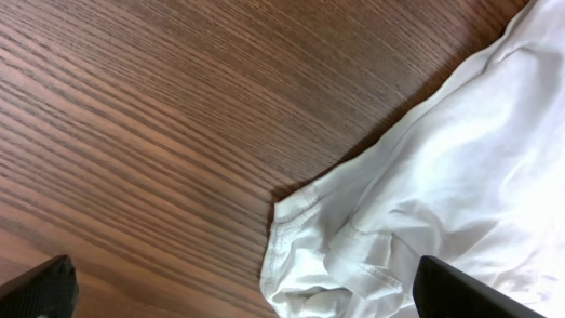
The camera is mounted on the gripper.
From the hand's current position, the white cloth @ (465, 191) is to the right.
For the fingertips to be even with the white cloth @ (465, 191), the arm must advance 11.1 cm.
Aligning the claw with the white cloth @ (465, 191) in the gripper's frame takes 13.4 cm right and 4.6 cm down.
